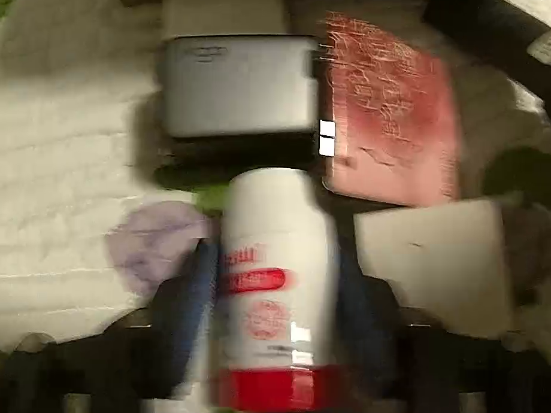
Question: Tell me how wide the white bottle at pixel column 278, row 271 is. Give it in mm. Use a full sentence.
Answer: The physical width of the white bottle at pixel column 278, row 271 comes out to 33 mm.

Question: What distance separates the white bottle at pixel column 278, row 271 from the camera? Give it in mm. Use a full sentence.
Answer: The distance from the camera to the white bottle at pixel column 278, row 271 is 97 mm.

